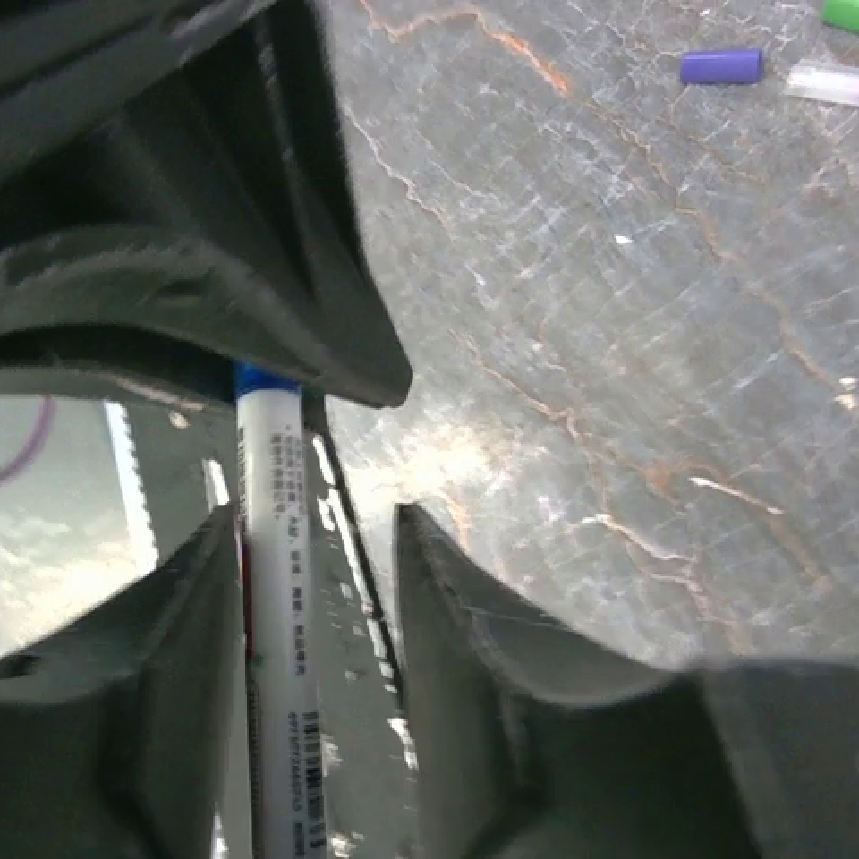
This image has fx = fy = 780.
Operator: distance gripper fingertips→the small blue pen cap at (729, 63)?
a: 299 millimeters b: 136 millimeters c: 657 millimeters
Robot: a
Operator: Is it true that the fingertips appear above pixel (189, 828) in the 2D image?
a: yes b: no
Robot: a
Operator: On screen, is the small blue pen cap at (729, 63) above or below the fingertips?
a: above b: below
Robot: a
